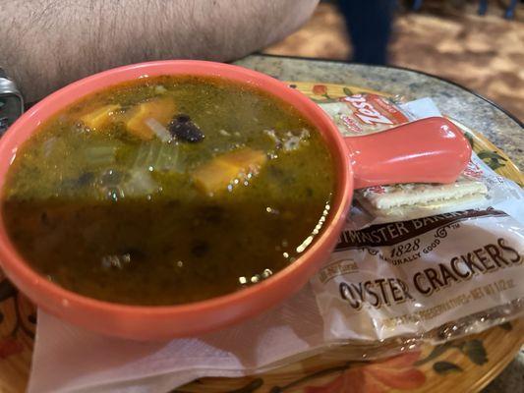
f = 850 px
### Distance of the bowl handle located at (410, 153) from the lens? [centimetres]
About 30.1 centimetres

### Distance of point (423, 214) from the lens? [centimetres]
About 31.3 centimetres

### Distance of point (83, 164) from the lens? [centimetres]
About 29.7 centimetres

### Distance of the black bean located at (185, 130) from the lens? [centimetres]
About 30.7 centimetres

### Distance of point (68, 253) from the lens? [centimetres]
About 27.1 centimetres

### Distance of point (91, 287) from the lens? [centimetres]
About 26.3 centimetres

